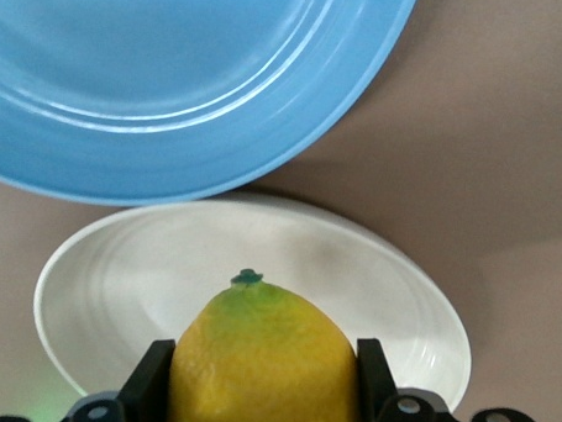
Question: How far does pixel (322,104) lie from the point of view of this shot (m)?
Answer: Its depth is about 0.132m.

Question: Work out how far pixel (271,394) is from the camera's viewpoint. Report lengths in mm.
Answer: The camera is 126mm from pixel (271,394).

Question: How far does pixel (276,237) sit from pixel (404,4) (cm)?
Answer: Somewhere around 10.0cm.

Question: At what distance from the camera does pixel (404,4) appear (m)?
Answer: I'd estimate 0.112m.

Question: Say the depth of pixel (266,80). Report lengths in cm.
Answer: That's 14.1cm.

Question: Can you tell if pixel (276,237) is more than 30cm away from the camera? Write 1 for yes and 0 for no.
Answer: 0

